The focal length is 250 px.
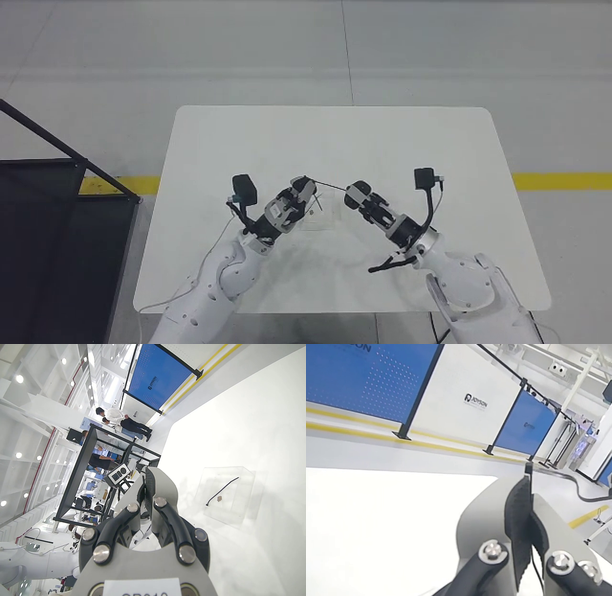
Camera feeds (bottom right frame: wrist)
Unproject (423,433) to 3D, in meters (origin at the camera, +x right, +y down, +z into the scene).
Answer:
(-0.364, -0.379, 2.884)

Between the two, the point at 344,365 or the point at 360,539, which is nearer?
the point at 360,539

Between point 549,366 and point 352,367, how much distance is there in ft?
15.724

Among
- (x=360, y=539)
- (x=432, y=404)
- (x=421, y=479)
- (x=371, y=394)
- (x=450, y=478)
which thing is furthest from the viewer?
(x=432, y=404)

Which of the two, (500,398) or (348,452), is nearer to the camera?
(348,452)

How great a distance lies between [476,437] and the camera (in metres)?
3.366

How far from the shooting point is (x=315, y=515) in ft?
1.139

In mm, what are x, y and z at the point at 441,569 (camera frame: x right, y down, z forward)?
(-25, 131, 338)

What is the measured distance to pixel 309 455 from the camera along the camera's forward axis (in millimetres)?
1782

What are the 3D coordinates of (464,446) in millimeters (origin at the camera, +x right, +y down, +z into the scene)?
(78, -300, 3333)

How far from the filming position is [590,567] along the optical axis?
0.247 feet

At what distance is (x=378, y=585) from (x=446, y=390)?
2613mm

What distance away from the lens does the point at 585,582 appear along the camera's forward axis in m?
0.069

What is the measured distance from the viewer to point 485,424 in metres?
3.312

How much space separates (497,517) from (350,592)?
0.225 meters

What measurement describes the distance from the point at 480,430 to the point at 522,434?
3.047ft

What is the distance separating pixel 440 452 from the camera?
2925mm

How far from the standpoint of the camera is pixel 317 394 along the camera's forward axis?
2.073m

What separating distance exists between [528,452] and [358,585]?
13.848 ft

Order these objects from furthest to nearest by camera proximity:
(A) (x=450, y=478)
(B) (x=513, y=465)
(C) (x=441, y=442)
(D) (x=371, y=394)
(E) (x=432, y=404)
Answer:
(B) (x=513, y=465) → (C) (x=441, y=442) → (E) (x=432, y=404) → (D) (x=371, y=394) → (A) (x=450, y=478)

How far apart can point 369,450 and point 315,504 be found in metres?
1.950

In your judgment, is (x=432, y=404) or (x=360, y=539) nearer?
(x=360, y=539)

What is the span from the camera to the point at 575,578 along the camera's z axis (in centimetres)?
7.1
